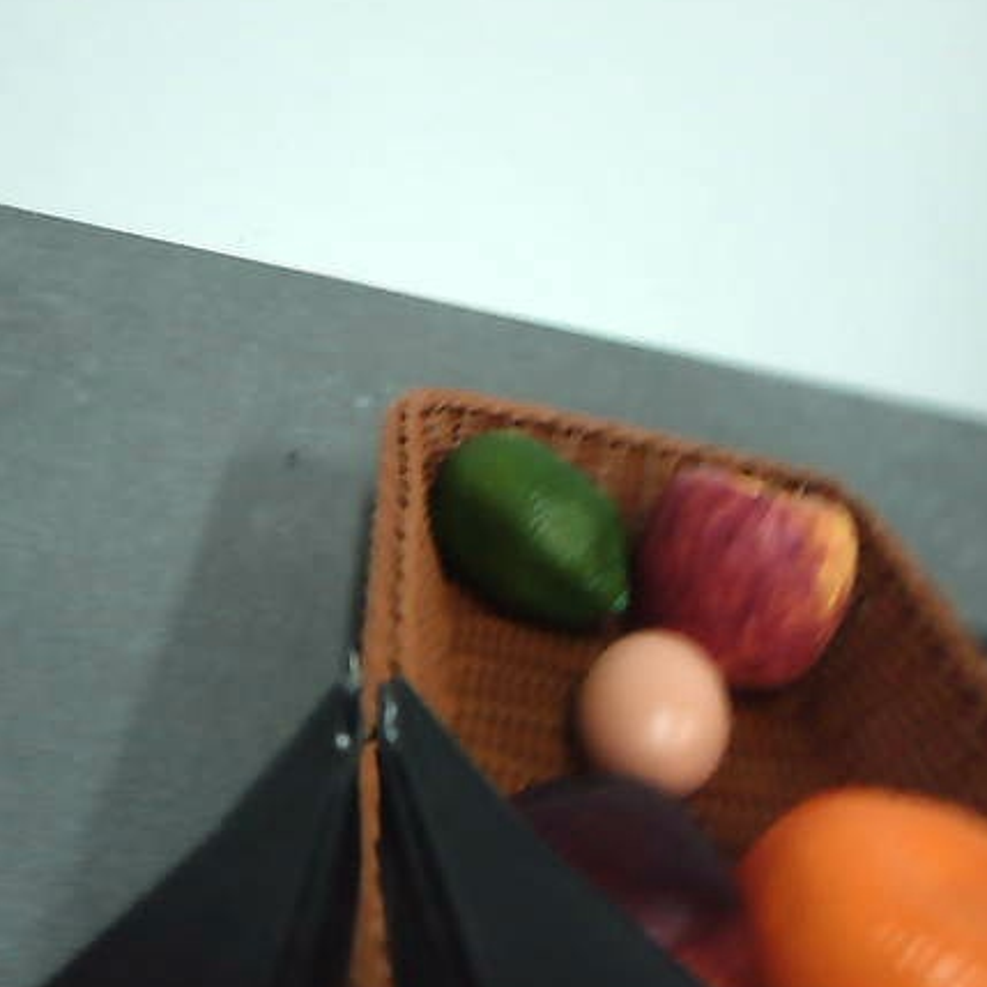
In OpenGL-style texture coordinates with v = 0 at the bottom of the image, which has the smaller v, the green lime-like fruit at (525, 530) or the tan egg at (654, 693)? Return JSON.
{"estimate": "the tan egg"}
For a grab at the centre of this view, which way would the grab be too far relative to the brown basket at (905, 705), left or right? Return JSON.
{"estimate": "left"}
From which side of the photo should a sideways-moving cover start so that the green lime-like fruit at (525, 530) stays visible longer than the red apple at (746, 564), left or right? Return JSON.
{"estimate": "right"}
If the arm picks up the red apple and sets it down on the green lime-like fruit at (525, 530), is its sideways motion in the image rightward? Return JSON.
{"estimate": "no"}
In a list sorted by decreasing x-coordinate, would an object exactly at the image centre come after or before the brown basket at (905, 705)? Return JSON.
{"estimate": "after"}
